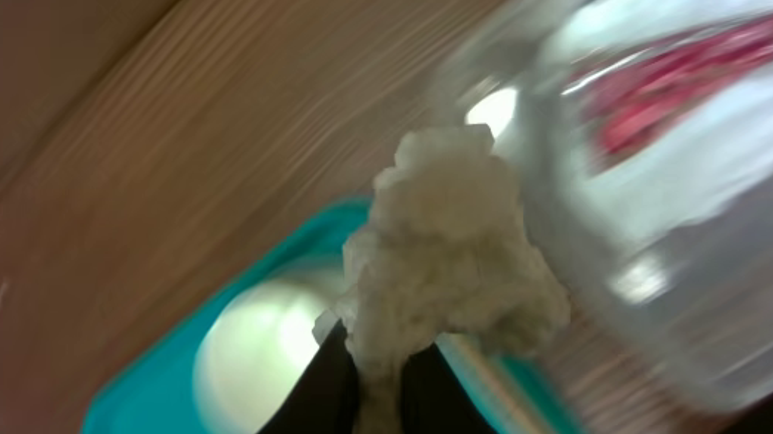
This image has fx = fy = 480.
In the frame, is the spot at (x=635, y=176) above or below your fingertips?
above
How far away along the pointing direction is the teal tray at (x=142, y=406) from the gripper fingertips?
17.6 centimetres
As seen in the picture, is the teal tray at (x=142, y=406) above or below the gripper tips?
below
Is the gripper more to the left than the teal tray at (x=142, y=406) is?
no
